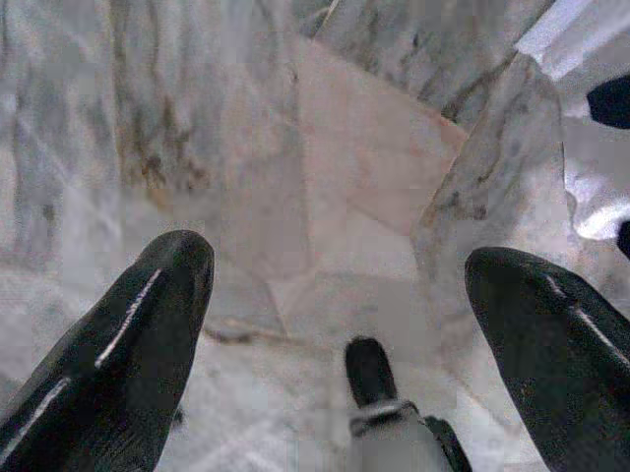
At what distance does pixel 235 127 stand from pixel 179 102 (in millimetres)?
106

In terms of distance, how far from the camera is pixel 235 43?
0.680 metres

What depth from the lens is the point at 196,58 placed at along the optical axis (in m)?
0.681

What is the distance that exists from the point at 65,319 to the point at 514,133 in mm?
805

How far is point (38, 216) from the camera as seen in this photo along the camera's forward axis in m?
0.671

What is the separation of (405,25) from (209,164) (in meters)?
0.406

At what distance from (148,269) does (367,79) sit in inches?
26.08

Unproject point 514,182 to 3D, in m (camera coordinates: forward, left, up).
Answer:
(0.657, -0.322, 0.088)

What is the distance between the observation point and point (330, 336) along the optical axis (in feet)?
2.132

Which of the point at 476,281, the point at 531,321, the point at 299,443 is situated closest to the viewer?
the point at 531,321

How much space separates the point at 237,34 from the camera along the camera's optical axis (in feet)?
2.236

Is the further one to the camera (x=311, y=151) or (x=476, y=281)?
(x=311, y=151)

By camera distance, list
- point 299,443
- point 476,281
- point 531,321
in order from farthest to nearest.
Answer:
point 299,443 > point 476,281 > point 531,321

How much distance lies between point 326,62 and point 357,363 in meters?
0.498

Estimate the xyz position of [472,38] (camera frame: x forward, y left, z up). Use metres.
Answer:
(0.671, -0.259, 0.332)

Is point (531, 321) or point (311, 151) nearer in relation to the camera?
point (531, 321)

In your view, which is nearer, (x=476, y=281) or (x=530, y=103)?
(x=476, y=281)

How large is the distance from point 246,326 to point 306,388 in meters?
0.139

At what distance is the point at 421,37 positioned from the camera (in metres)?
0.672

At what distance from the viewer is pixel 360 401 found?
61.1cm

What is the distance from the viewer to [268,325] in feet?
2.137

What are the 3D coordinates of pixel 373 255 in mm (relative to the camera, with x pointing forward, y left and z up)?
(657, -90, -32)

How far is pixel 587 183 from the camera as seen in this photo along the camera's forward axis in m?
0.594
